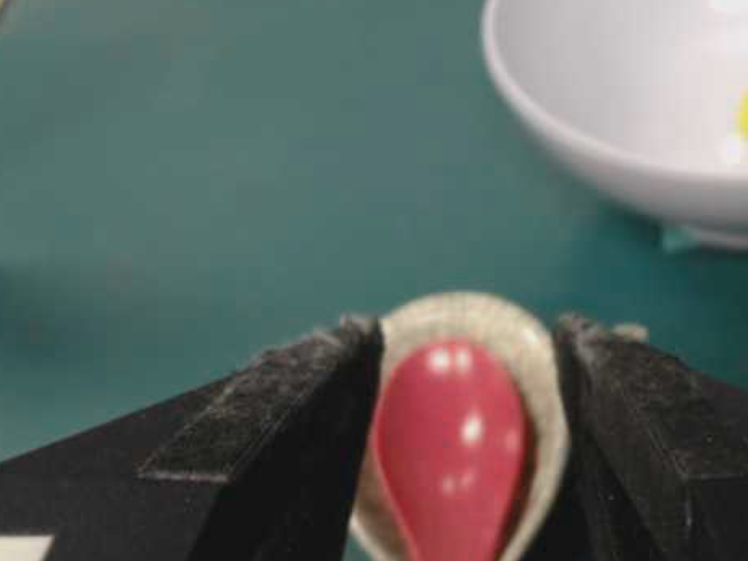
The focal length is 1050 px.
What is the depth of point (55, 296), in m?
0.34
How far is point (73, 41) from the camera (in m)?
0.46
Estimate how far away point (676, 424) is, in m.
0.10
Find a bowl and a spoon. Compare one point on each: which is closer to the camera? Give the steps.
Bowl: pixel (635, 18), depth ≈ 35.1 cm
Spoon: pixel (449, 429), depth ≈ 25.4 cm
Comparison: 25.4 < 35.1
Closer: spoon
